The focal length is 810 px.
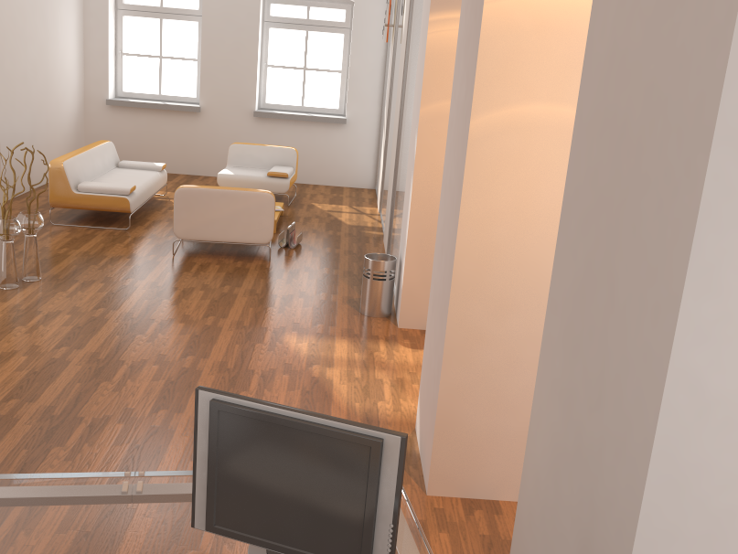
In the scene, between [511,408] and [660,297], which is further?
[511,408]

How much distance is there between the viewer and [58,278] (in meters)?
6.51

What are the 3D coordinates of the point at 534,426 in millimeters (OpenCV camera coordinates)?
(398, 360, 1961)

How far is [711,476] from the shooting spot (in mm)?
1272

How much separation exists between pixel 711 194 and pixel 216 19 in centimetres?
1106

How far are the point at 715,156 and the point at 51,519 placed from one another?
1.78 meters

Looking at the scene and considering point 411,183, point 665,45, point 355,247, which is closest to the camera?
point 665,45

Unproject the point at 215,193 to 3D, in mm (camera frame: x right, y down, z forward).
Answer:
(-1389, -756, 7304)

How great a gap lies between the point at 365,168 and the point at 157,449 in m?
8.37

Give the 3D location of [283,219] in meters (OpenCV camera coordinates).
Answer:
(-1.00, -0.66, 9.39)

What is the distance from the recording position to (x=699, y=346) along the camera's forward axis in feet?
3.98

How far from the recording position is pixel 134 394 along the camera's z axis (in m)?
4.55

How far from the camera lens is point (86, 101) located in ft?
38.0

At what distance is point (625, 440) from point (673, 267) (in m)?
0.32

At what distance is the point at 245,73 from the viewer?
1152 centimetres

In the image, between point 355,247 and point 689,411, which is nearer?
point 689,411

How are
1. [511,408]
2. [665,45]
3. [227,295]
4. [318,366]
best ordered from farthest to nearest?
[227,295] → [318,366] → [511,408] → [665,45]

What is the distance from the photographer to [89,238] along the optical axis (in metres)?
7.83

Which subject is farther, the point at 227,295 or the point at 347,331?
the point at 227,295

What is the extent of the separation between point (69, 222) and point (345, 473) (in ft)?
24.0

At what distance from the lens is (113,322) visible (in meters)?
5.64

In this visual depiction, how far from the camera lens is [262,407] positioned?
1.86 m

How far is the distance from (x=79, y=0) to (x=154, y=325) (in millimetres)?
7226
